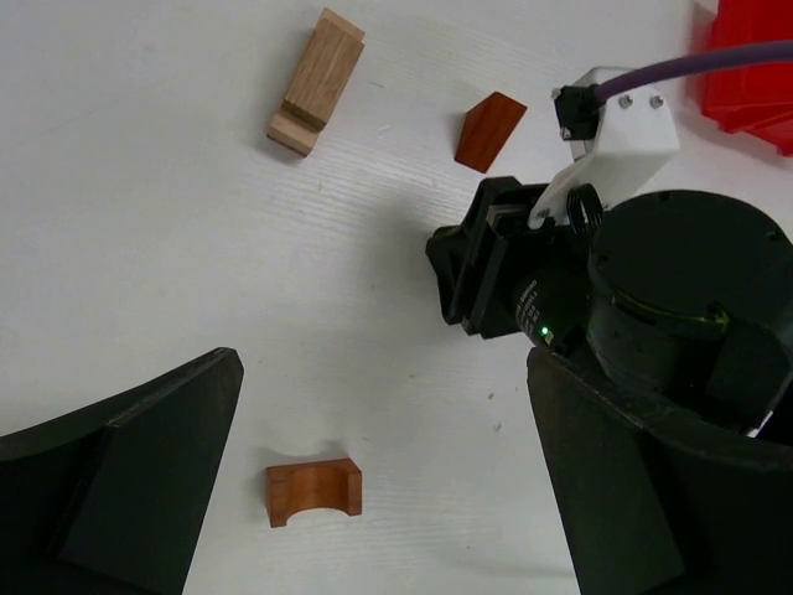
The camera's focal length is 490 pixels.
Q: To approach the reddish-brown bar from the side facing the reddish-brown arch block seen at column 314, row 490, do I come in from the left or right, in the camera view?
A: left
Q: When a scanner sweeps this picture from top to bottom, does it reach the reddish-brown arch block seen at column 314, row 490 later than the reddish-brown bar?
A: yes
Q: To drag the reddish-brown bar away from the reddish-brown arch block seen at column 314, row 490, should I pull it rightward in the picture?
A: yes
